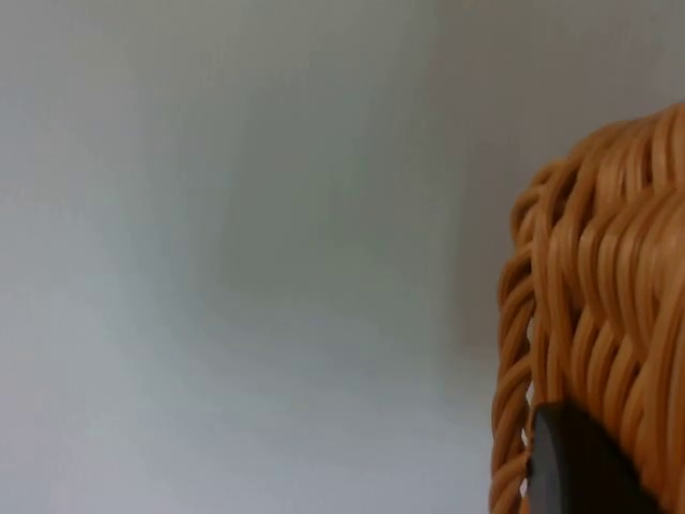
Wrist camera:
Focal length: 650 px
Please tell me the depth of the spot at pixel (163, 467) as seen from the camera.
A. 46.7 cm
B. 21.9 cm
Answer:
B. 21.9 cm
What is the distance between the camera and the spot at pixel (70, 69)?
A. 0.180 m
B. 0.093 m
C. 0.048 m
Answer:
A. 0.180 m
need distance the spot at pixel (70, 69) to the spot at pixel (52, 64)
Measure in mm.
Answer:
4 mm
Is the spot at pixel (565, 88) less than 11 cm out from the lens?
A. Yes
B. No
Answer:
B. No
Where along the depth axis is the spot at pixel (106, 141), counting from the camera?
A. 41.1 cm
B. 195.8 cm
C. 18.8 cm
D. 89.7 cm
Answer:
C. 18.8 cm
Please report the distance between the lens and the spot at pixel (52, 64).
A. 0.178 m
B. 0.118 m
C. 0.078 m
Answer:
A. 0.178 m
